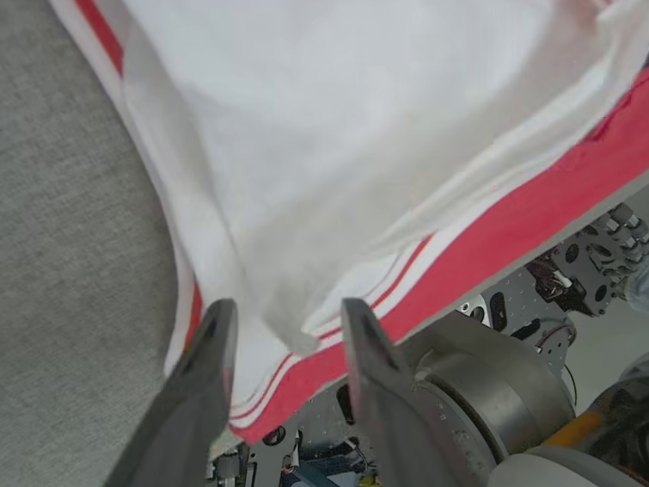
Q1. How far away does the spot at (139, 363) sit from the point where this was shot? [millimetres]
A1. About 134mm.

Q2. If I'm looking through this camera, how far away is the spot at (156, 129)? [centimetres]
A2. It's 11.1cm away.

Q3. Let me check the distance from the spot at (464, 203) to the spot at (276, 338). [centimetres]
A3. The distance is about 8.8cm.

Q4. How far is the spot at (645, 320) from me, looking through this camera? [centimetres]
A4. The spot at (645, 320) sits about 82.3cm away.

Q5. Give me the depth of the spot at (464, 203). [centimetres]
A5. Somewhere near 16.3cm.

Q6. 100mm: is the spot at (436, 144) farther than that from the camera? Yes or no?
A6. yes

